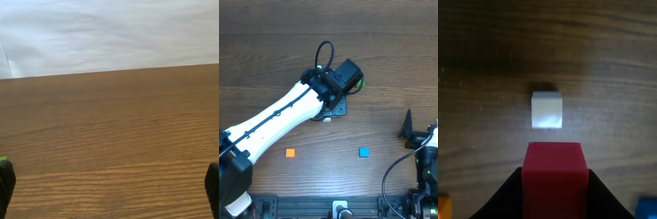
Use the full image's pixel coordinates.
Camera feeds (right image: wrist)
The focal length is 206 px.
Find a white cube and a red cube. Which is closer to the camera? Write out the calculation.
White cube: pixel (546, 109), depth ≈ 17.6 cm
Red cube: pixel (555, 165), depth ≈ 8.3 cm
Compare the depths: 8.3 < 17.6
Closer to the camera: red cube
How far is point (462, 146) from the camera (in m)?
0.209
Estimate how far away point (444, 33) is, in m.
0.180
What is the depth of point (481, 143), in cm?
20.9
